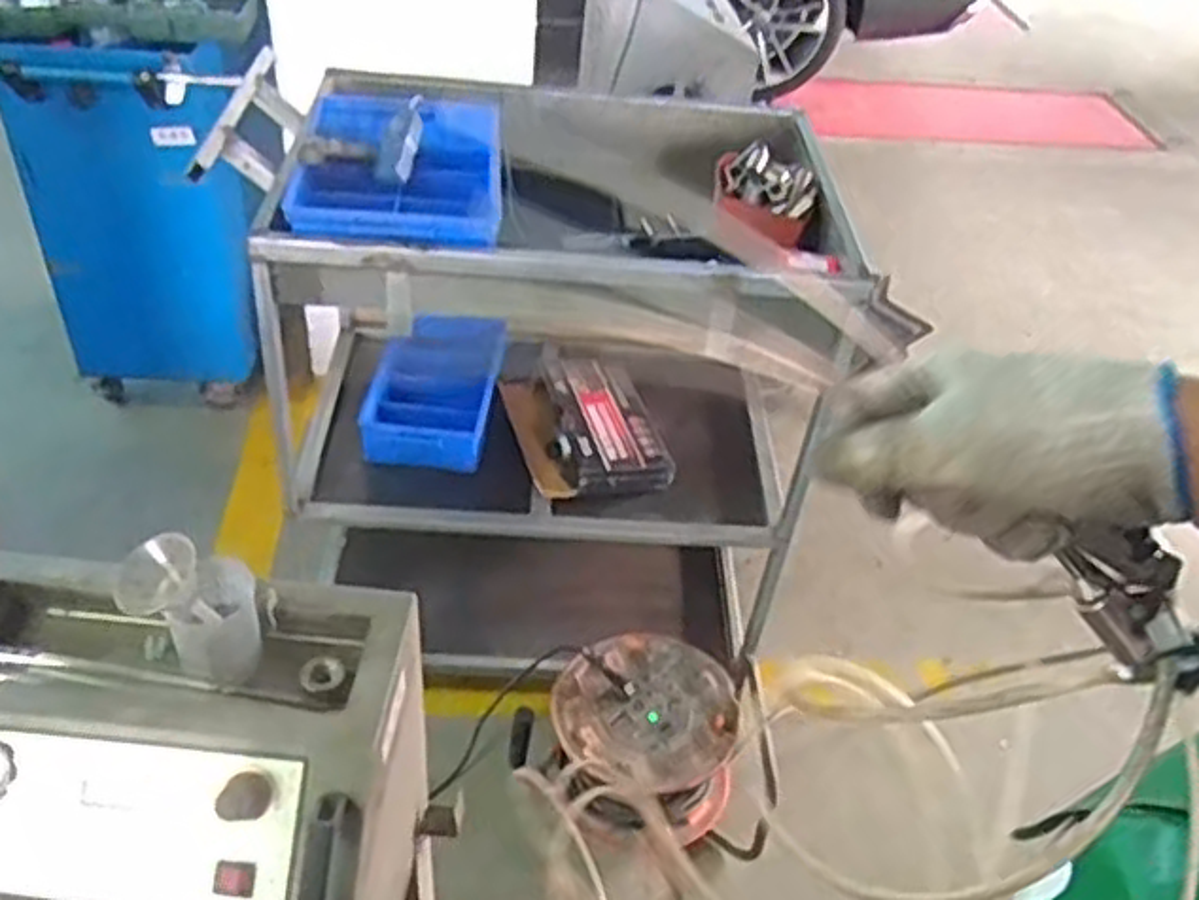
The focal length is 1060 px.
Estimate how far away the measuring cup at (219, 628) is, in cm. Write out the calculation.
Endpoints: (216, 556), (217, 683)
Real size: about 11.0 cm
Size in pixels = sqrt((217 - 216)^2 + (683 - 556)^2) = 127 px
Distance from the camera = focal length * real size / size in pixels = 1060 * 11.0 / 127 = 91.8 cm
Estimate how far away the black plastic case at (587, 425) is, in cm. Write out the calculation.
Endpoints: (549, 349), (624, 496)
Real size: about 27.8 cm
Size in pixels = sqrt((624 - 549)^2 + (496 - 349)^2) = 165 px
Distance from the camera = focal length * real size / size in pixels = 1060 * 27.8 / 165 = 178.6 cm
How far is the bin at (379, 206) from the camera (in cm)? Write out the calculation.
Endpoints: (282, 195), (501, 195)
Real size: about 30.8 cm
Size in pixels = 501 - 282 = 219 px
Distance from the camera = focal length * real size / size in pixels = 1060 * 30.8 / 219 = 149.1 cm
